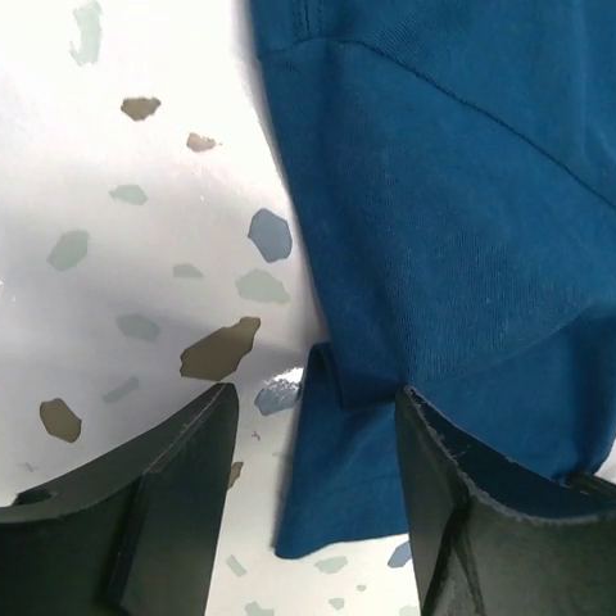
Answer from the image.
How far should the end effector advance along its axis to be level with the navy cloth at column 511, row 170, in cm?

Roughly 6.9 cm.

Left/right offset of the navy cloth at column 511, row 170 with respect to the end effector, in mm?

About 67 mm to the right, I think.

